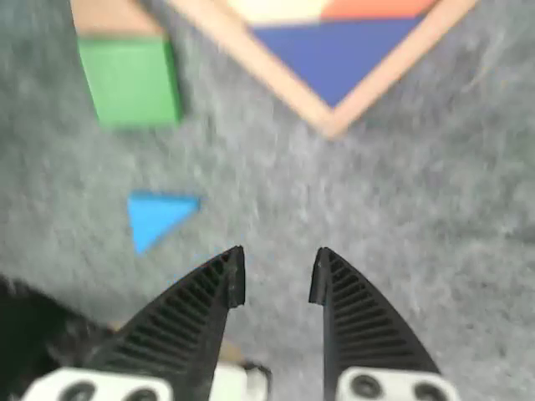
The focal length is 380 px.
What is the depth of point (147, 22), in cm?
14.9
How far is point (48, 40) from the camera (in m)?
0.161
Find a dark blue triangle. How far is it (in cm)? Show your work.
Pixel: (331, 54)
Endpoints: (337, 22), (341, 99)
Size in pixels = √((341 − 337)² + (99 − 22)²) = 77 px
True size ≈ 3.0 cm
Distance from the camera = focal length × true size ÷ size in pixels = 380 × 3.0 ÷ 77 = 14.8 cm
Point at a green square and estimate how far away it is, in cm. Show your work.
Pixel: (130, 77)
Endpoints: (88, 82), (176, 82)
Size in pixels = 176 − 88 = 88 px
True size ≈ 3.6 cm
Distance from the camera = focal length × true size ÷ size in pixels = 380 × 3.6 ÷ 88 = 15.5 cm
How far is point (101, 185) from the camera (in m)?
0.195
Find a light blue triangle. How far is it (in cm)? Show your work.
Pixel: (155, 213)
Endpoints: (142, 192), (170, 229)
Size in pixels = √((170 − 142)² + (229 − 192)²) = 46 px
True size ≈ 2.4 cm
Distance from the camera = focal length × true size ÷ size in pixels = 380 × 2.4 ÷ 46 = 19.8 cm
